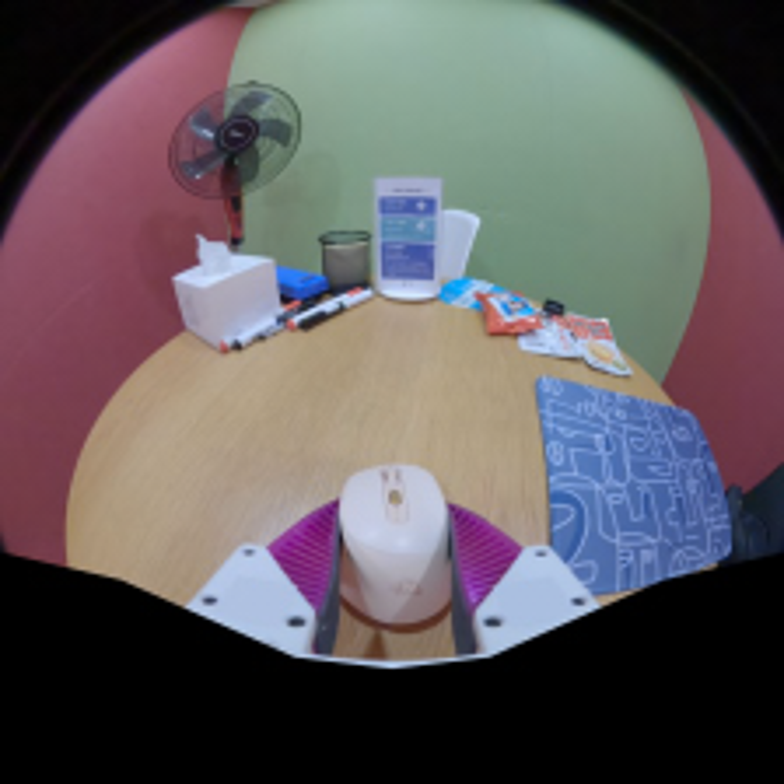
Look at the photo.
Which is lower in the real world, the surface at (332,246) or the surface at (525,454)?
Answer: surface at (525,454)
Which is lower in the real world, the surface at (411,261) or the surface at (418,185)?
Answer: surface at (411,261)
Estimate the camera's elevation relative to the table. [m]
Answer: 0.198
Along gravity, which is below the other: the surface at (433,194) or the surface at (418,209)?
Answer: surface at (418,209)
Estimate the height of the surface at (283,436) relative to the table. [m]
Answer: 0.000
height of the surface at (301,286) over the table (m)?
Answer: 0.035
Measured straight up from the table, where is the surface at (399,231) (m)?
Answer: 0.112
